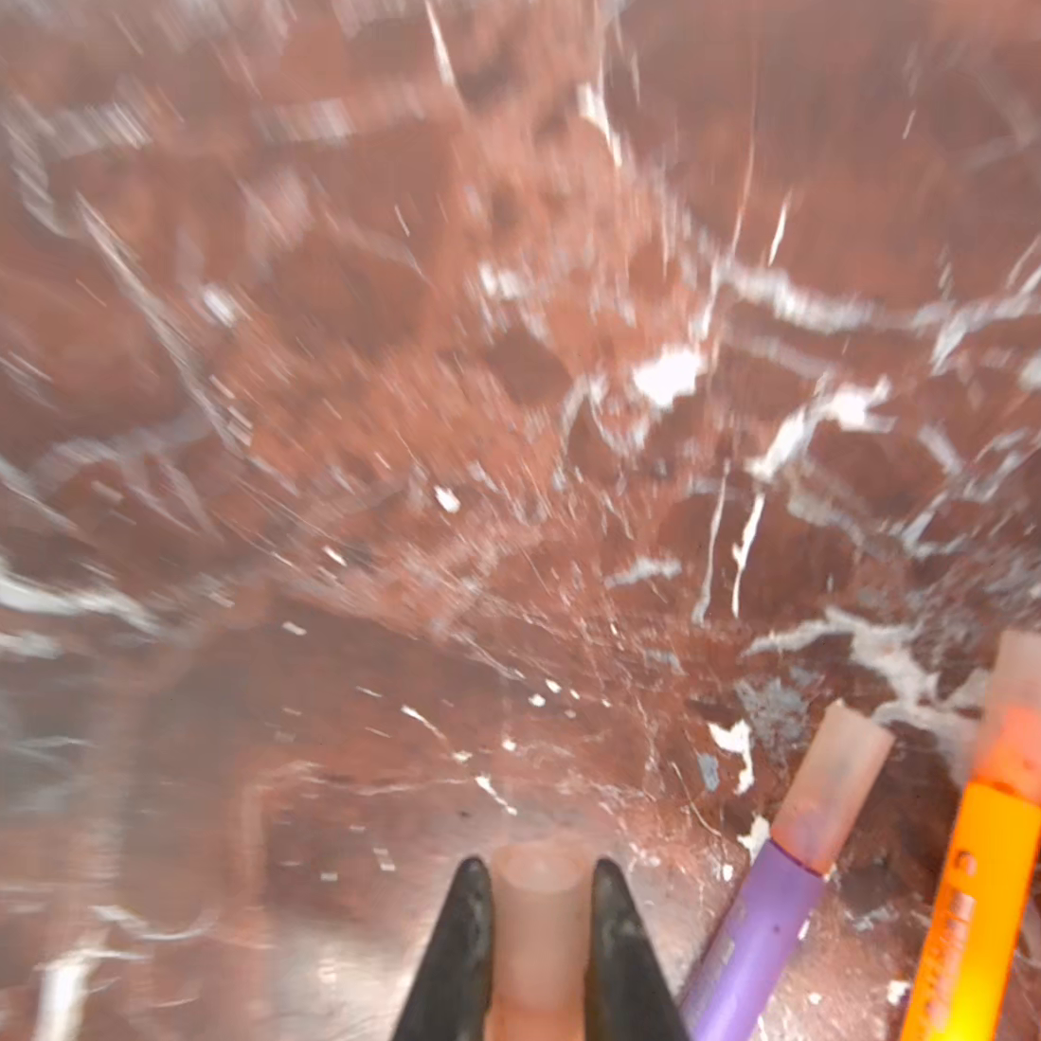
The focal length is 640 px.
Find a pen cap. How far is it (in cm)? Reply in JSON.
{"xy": [847, 752], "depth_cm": 15.5}
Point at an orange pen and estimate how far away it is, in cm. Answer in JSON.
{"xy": [947, 1032], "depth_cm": 13.8}
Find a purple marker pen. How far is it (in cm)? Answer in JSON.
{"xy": [777, 899], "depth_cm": 15.1}
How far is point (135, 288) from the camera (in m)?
0.26
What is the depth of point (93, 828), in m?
0.21
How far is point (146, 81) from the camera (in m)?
0.28
